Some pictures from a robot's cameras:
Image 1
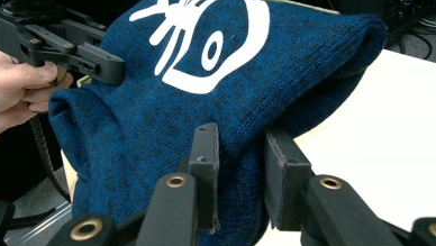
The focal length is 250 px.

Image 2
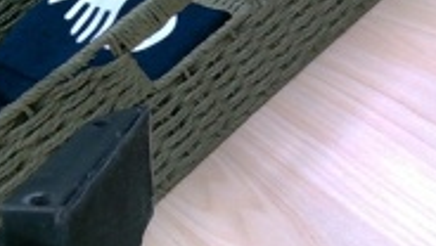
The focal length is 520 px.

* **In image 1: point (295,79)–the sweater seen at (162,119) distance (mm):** 77
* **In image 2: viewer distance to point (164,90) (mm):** 323
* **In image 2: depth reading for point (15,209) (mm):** 66
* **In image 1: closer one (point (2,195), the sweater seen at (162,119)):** sweater seen at (162,119)
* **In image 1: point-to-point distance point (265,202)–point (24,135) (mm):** 1289
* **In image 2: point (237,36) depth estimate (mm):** 335
